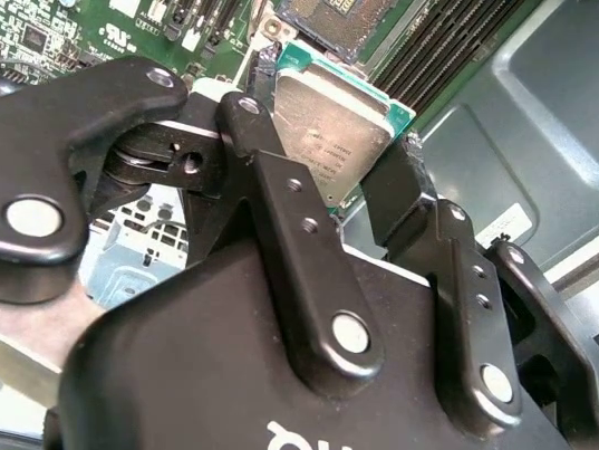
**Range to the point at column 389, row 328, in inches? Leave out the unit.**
2.8

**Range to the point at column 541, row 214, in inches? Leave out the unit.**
7.2

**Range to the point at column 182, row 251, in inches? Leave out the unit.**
10.0

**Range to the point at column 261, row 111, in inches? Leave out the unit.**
4.0

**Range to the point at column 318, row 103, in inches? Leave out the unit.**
4.9

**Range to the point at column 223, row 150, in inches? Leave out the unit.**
3.8

